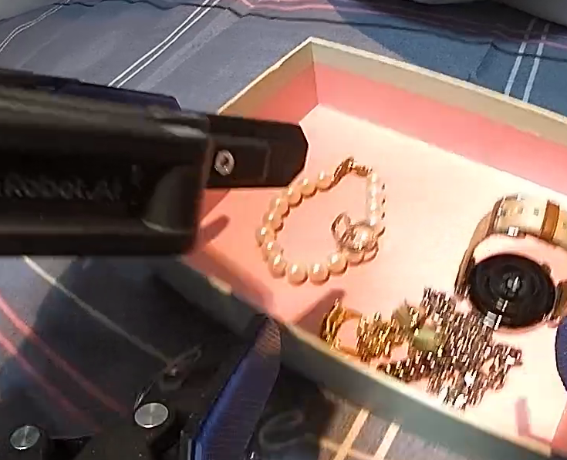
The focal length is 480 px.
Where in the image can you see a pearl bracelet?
[320,229]

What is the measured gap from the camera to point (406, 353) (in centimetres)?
18.4

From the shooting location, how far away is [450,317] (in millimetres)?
189

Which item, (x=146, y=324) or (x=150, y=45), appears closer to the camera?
(x=146, y=324)

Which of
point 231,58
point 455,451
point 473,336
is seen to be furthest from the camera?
point 231,58

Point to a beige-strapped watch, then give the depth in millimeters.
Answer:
[528,263], 189 millimeters

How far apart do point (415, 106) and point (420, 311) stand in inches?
4.37

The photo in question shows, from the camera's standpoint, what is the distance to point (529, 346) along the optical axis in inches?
6.83

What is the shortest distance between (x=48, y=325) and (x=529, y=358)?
22.9 cm

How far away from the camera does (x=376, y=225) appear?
0.745 feet

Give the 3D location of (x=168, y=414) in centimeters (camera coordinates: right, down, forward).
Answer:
(-2.3, 3.4, 8.2)

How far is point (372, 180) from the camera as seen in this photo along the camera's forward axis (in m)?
0.242

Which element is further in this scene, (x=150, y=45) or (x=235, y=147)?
(x=150, y=45)

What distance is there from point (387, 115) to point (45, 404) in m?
0.236

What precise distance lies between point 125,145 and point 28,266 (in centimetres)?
23.4

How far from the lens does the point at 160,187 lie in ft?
0.233

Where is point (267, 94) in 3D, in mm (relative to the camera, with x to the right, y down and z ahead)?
(-10, -71, 247)

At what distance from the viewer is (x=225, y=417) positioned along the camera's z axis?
0.084 meters

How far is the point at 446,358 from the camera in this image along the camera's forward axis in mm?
178
